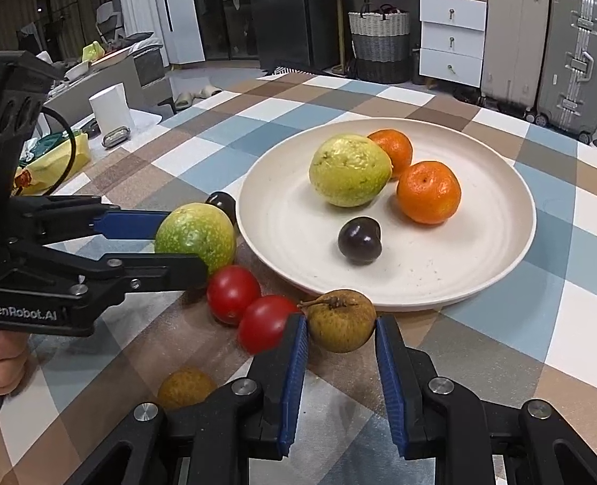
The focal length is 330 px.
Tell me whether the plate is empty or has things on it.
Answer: The plate has several pieces of fruit on it.
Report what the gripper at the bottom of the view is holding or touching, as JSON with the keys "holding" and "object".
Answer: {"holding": true, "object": "small round brown fruit"}
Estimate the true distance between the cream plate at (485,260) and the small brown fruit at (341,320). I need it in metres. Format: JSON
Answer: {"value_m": 0.122}
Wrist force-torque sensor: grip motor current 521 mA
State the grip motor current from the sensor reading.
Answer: 521 mA
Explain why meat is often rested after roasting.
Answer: Resting lets the juices settle back through the meat, so less is lost when it is carved.
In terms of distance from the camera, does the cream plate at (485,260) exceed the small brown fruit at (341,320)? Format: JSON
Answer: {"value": true}
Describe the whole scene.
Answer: A table with a checked covering holds a round, pale plate with fruit on it, and more fruit lies on the table nearby. Two black grippers reach in from the left and the bottom of the view. Behind the table is a room with drawers, a basket and suitcases.
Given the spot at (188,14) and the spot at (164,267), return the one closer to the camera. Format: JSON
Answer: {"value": "spot at (164,267)"}
